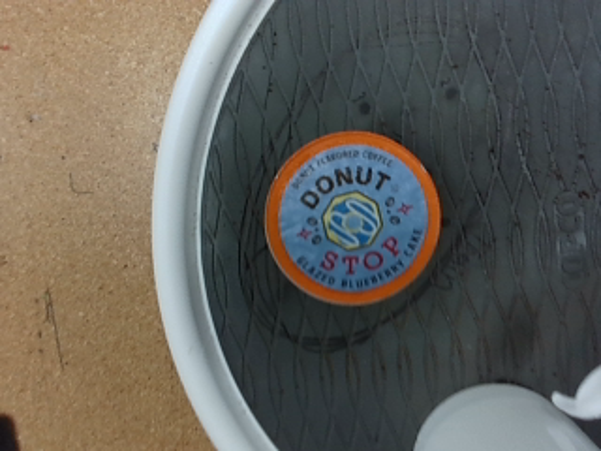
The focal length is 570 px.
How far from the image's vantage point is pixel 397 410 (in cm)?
22.3

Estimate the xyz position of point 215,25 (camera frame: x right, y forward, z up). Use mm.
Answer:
(-31, 189, 65)

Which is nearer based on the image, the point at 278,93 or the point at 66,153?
the point at 278,93

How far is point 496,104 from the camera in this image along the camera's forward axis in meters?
0.20

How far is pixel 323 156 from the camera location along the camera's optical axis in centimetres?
16.3

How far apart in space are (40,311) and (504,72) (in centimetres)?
35.0

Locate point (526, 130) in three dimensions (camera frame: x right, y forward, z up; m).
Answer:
(0.076, 0.203, 0.033)

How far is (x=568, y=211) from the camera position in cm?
20.8

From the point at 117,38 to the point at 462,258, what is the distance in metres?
0.28

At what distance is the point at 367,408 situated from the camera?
0.22m

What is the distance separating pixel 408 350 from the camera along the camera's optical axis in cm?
21.9

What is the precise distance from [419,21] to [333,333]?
0.382ft

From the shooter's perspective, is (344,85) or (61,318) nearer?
(344,85)

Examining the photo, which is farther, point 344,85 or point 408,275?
point 344,85

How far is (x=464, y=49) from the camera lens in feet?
0.65

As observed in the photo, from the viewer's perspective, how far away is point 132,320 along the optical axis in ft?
1.34

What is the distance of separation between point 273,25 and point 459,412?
0.499 feet

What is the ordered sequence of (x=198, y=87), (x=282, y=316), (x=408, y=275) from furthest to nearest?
(x=282, y=316) → (x=198, y=87) → (x=408, y=275)

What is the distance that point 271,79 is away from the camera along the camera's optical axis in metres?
0.20

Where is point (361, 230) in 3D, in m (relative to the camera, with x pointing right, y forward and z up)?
(0.015, 0.165, -0.002)

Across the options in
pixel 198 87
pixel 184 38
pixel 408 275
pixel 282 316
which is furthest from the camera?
pixel 184 38

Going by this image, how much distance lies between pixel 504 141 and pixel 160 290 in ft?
0.44

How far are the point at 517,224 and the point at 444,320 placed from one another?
0.04 meters
